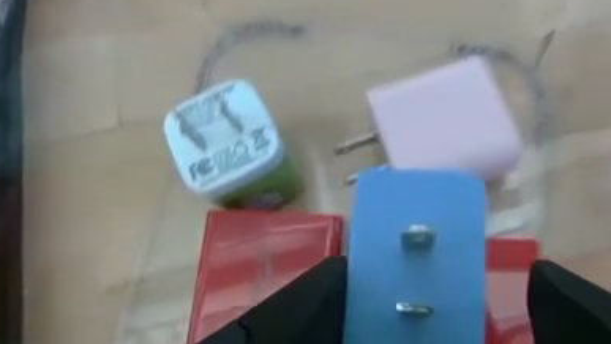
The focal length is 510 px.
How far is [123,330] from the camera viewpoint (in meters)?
0.196

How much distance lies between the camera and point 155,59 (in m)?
0.232

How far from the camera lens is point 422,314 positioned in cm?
10.0

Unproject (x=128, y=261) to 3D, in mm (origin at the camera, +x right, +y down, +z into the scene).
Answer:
(-66, 34, 205)

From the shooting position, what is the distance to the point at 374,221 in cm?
10.9

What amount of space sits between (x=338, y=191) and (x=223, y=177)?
51 millimetres

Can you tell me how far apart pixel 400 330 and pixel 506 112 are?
0.095 meters

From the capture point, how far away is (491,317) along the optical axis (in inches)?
5.56

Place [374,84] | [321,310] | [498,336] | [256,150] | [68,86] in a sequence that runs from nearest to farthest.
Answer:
[321,310], [498,336], [256,150], [374,84], [68,86]

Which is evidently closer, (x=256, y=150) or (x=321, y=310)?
(x=321, y=310)

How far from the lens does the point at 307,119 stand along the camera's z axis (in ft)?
0.687

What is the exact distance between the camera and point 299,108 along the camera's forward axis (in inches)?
8.34

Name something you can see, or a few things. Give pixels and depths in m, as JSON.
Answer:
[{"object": "pink block", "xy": [446, 115], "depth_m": 0.166}]

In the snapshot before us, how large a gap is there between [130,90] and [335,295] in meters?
0.168

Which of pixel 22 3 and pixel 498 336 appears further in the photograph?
pixel 22 3

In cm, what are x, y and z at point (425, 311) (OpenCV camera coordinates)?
(2.4, 2.8, 10.0)

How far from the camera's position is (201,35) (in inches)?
9.13

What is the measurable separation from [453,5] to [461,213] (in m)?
0.136
